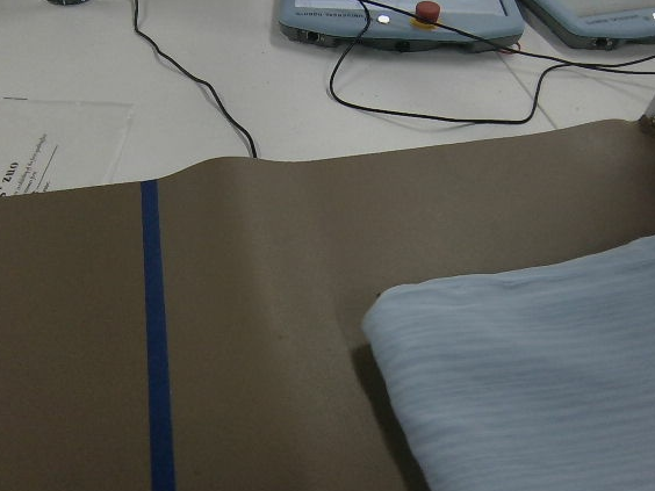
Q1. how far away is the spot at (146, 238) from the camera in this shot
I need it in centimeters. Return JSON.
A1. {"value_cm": 31.9}

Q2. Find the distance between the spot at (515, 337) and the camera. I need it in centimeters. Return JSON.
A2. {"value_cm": 28.8}

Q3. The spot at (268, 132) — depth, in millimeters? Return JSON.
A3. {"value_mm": 557}

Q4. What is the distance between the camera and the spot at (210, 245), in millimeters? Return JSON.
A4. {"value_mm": 318}

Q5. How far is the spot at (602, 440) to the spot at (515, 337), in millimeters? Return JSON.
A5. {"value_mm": 63}

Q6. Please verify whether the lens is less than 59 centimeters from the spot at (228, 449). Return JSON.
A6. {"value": true}

